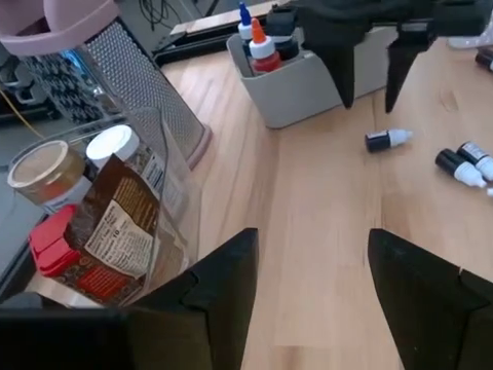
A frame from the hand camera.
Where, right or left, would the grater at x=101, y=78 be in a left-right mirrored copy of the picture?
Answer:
right
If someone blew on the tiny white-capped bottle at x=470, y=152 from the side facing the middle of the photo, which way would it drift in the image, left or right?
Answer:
right
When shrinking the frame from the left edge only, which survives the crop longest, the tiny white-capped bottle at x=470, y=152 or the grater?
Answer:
the tiny white-capped bottle
